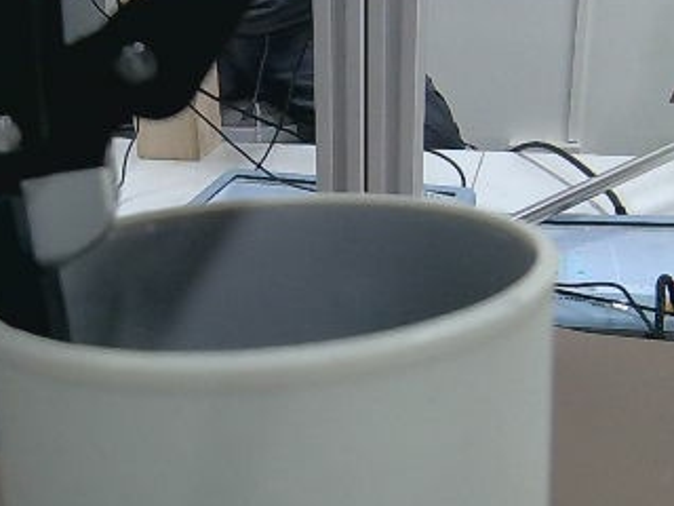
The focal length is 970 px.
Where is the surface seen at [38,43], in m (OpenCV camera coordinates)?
(-0.041, -0.029, 0.131)

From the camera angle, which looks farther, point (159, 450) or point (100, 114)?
point (100, 114)

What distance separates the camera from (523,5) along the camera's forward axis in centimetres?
243.2

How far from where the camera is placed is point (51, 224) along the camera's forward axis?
143 millimetres

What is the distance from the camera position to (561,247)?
3.122 ft

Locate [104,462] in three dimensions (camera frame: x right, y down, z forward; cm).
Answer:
(-2.9, 2.6, 11.9)

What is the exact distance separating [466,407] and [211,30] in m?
0.061

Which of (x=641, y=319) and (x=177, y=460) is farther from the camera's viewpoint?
(x=641, y=319)

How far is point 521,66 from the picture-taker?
2.490 m

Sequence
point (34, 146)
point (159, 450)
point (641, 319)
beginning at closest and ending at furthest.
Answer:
point (159, 450)
point (34, 146)
point (641, 319)

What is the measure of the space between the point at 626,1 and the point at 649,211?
144.6 centimetres

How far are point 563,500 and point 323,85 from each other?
0.870 feet

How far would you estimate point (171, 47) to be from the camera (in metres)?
0.134

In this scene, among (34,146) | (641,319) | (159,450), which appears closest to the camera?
(159,450)

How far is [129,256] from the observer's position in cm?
18.8

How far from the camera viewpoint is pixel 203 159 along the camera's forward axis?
1319mm

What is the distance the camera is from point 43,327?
0.479 ft

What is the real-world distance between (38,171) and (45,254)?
13mm

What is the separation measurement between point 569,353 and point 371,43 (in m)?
0.225

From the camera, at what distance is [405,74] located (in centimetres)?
56.8

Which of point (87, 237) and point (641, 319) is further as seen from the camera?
point (641, 319)

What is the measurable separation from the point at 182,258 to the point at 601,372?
1.467 feet

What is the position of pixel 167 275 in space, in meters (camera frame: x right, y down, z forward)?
(-0.034, 0.004, 0.194)
